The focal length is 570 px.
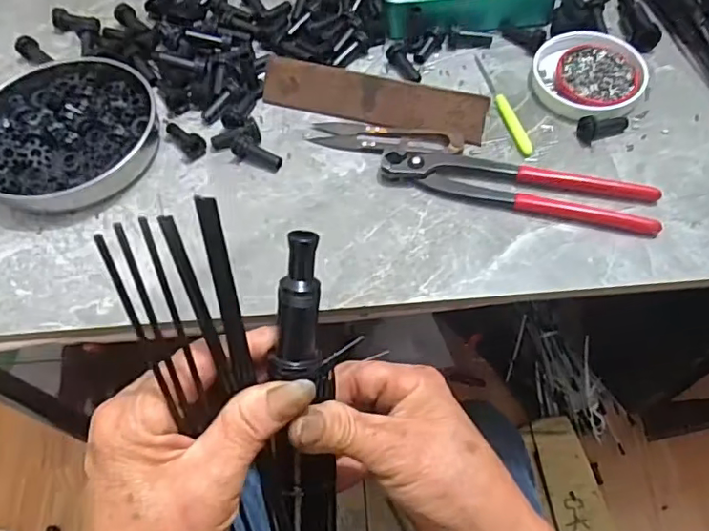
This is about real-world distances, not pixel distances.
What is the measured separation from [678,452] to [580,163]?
89.6cm

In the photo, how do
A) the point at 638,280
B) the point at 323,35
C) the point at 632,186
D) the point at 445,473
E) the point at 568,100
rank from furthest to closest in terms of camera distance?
the point at 323,35 → the point at 568,100 → the point at 632,186 → the point at 638,280 → the point at 445,473

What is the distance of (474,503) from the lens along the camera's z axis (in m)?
0.256

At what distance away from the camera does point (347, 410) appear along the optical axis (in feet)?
0.900

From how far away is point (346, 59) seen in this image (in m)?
0.498

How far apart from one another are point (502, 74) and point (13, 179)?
15.42 inches

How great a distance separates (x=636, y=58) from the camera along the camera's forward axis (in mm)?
463

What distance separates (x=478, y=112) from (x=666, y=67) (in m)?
0.181

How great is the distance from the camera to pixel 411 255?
0.395m

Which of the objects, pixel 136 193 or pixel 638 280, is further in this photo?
pixel 136 193

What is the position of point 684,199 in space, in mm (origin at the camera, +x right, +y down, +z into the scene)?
(242, -48, 401)

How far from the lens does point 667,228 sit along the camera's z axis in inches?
15.29

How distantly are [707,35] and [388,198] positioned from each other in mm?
317

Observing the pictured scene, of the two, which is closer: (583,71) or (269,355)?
(269,355)

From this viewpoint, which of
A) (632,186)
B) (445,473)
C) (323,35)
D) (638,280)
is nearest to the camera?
(445,473)

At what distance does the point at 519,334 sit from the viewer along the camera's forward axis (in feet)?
3.752

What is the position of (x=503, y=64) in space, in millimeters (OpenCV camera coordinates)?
(130, -175, 488)

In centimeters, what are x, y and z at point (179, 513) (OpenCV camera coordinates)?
(-6.6, 9.5, 22.4)

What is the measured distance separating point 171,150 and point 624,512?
3.264 feet

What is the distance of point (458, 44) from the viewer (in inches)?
19.90

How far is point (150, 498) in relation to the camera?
225mm
